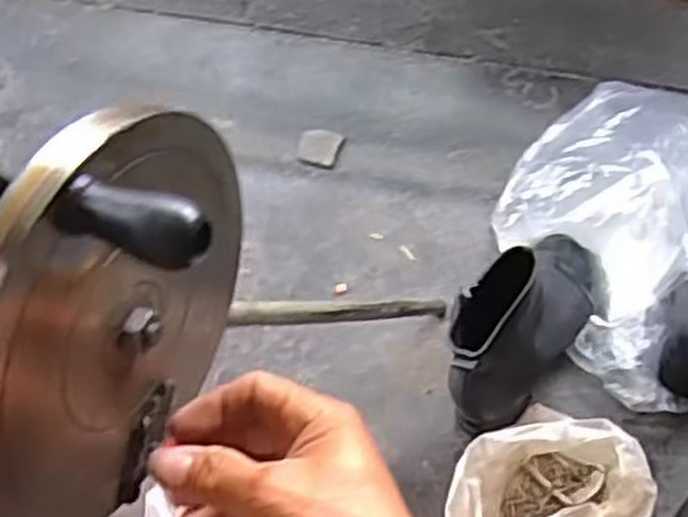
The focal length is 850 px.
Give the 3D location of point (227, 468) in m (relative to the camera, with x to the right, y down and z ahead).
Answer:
(-0.047, 0.086, 0.354)

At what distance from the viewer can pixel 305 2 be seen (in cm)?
97.2

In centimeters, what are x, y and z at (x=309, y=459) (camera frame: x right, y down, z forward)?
(-1.4, 8.2, 34.6)

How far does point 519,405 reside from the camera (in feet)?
2.388

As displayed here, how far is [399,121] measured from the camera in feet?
2.953

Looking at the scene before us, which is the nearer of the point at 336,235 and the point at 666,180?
the point at 666,180

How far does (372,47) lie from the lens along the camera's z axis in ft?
3.097

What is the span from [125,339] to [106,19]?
2.390ft

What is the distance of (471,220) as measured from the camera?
0.859 m

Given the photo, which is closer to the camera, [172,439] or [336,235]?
[172,439]

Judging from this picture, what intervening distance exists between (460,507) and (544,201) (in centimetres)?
28.7

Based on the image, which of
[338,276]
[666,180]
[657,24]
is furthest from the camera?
[657,24]

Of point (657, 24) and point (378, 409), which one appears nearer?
point (378, 409)

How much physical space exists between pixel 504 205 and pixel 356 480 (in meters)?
0.508

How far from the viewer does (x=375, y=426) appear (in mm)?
750

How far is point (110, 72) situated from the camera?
0.943m

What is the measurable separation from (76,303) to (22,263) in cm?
3.2

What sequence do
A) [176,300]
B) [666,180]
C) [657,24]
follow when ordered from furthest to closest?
[657,24], [666,180], [176,300]

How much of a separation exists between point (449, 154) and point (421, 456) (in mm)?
319

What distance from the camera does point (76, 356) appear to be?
0.307 meters

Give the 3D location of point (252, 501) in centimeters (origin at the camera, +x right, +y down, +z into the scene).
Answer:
(-3.5, 9.5, 33.6)

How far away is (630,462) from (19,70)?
0.749m

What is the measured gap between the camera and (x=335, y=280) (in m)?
0.821
